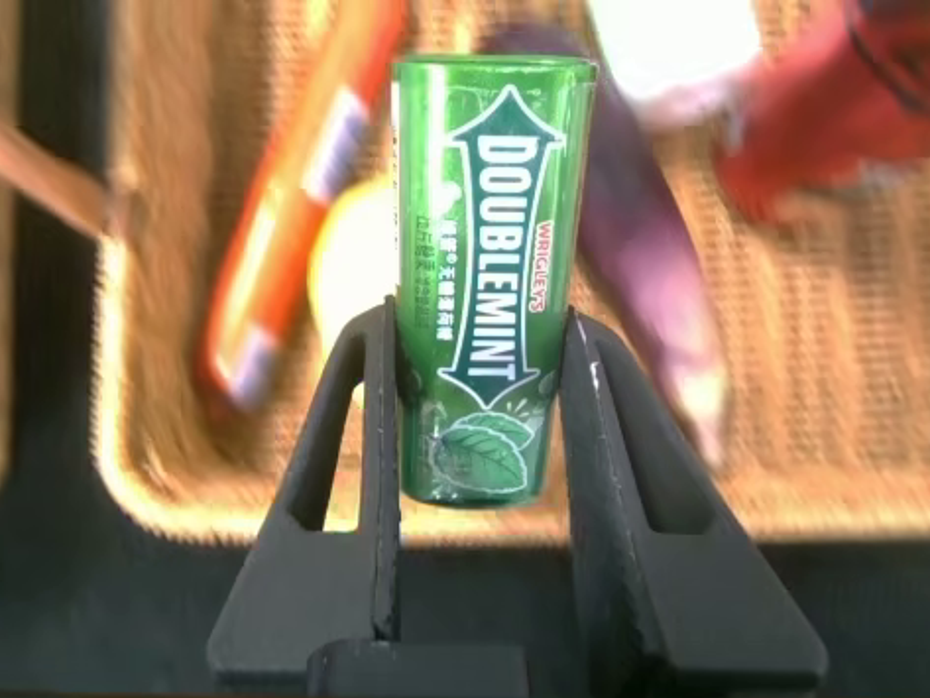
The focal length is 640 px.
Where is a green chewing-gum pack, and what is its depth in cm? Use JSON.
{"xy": [492, 276], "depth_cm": 10.2}
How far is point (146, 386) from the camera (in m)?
0.198
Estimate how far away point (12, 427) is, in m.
0.250
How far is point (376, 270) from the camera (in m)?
0.196
